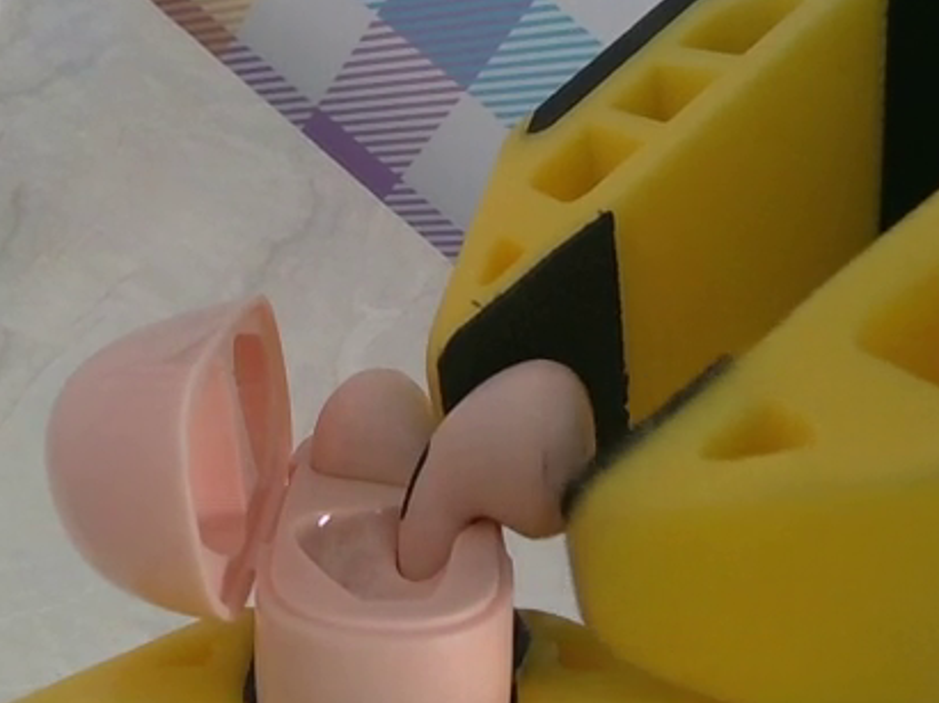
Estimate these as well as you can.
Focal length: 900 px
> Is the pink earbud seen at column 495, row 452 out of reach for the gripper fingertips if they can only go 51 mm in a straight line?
No
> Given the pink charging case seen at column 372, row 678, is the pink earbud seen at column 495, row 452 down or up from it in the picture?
Up
